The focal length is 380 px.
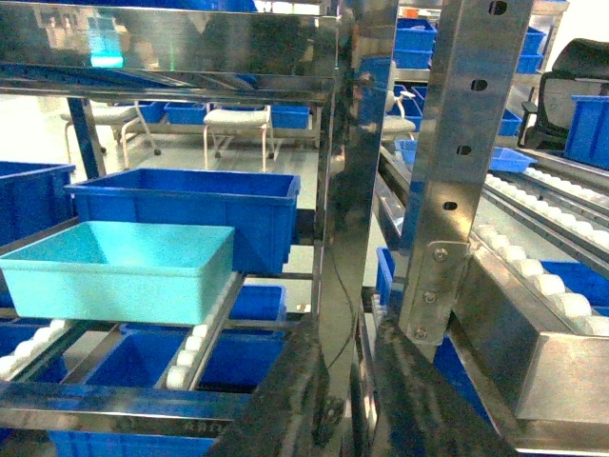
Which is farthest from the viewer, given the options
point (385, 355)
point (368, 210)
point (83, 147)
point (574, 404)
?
point (83, 147)

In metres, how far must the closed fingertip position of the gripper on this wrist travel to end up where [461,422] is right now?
0.041

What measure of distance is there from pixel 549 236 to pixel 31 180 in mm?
1139

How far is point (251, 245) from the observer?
0.825 metres

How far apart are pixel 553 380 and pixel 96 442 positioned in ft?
2.531

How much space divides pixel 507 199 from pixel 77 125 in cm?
106.0

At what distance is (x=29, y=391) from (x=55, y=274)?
18.4cm

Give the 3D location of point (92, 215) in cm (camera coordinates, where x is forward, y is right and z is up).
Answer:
(82.0, -47.1, 4.6)

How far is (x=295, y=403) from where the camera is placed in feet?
0.225

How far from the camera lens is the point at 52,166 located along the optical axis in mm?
1065

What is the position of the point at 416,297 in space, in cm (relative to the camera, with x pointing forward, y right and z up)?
(38.0, 10.2, -6.0)

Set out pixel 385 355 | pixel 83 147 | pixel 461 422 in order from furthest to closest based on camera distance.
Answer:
pixel 83 147
pixel 385 355
pixel 461 422

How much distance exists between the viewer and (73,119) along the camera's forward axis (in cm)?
100.1

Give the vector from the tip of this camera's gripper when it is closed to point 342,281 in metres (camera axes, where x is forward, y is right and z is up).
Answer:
(0.278, 0.020, -0.021)

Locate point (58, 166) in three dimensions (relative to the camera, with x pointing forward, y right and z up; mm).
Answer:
(1074, -714, 199)

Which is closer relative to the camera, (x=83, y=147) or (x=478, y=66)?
(x=478, y=66)

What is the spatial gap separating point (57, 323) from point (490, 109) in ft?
2.219

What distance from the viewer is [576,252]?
1.807 ft

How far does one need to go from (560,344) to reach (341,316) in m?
0.202

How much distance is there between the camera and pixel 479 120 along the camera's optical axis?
0.960ft

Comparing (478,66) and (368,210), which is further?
(368,210)

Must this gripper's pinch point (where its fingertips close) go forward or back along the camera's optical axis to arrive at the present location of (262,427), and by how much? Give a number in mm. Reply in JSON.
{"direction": "back", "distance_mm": 38}

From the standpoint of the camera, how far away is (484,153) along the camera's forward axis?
1.000 ft

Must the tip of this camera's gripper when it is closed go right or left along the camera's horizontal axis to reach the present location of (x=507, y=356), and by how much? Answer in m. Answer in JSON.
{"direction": "right", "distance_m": 0.131}

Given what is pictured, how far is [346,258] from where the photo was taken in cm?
36.8

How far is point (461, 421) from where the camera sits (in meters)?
0.065

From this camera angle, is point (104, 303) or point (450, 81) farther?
point (104, 303)
